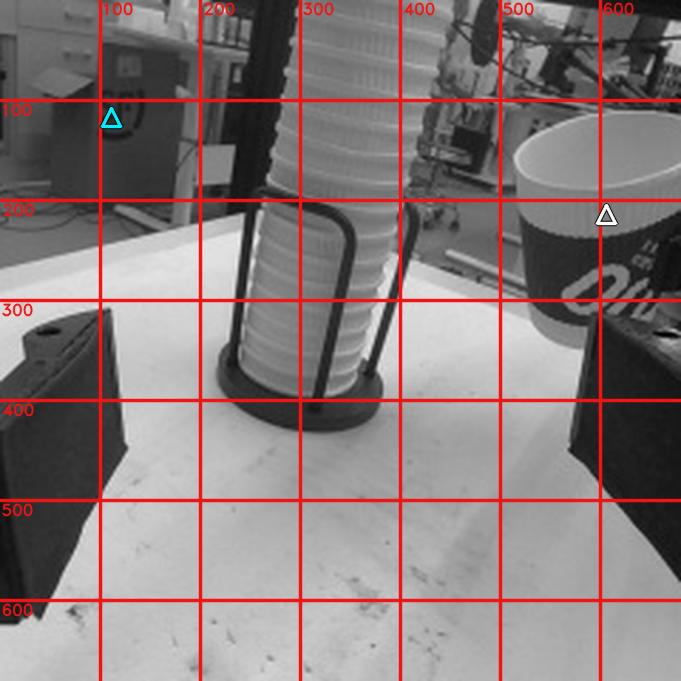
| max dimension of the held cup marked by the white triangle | 11 cm. |
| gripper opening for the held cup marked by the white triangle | 6 cm. |
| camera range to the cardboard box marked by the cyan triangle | 242 cm. |
